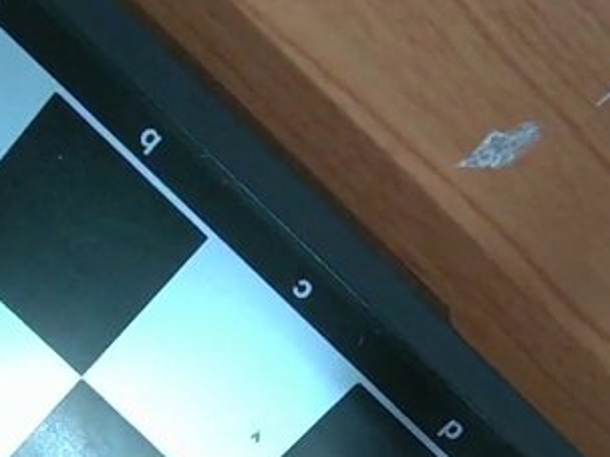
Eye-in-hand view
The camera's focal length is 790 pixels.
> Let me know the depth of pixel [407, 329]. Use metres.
Somewhere near 0.118 m.
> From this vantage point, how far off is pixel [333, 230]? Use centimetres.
11.8 cm from the camera.
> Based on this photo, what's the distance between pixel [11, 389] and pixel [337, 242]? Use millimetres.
59 mm
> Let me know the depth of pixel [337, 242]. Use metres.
The depth is 0.118 m.
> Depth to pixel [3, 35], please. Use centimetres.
Looks like 12.2 cm.
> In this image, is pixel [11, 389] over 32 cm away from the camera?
No.
